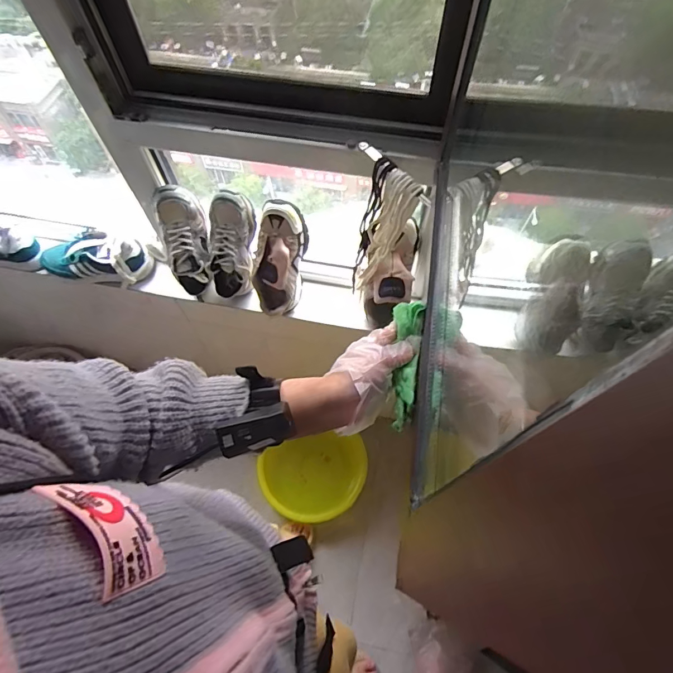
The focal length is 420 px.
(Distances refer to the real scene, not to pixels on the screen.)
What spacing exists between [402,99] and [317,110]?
0.469 feet

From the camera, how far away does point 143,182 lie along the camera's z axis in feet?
3.077

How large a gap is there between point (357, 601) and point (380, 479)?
37.0 centimetres

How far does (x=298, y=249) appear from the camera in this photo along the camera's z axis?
0.903 metres

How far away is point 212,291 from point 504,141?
0.684 meters

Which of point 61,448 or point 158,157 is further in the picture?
point 158,157

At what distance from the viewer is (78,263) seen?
1.025 metres

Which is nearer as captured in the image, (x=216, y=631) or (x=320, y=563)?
(x=216, y=631)

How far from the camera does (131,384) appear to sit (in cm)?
38.7

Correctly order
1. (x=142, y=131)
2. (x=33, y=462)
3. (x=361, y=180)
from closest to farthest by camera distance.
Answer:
(x=33, y=462) → (x=142, y=131) → (x=361, y=180)

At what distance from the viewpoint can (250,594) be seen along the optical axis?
0.356 metres

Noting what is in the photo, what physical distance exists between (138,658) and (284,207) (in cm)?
78.1

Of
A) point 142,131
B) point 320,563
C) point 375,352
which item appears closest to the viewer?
point 375,352

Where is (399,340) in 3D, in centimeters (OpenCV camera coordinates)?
(7.1, 0.5, 47.4)

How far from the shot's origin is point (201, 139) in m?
0.747

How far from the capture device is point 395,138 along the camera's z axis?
0.704 meters

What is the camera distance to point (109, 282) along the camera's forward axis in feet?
3.489

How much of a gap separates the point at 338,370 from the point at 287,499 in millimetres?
1043

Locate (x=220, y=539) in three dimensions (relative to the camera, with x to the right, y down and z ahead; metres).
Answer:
(-0.091, 0.158, 0.326)

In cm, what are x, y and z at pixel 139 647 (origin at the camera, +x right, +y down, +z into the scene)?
(-9.9, 15.6, 21.0)

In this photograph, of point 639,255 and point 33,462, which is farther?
point 639,255

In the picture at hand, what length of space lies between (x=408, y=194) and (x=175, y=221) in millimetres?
511

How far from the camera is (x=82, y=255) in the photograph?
101.0cm
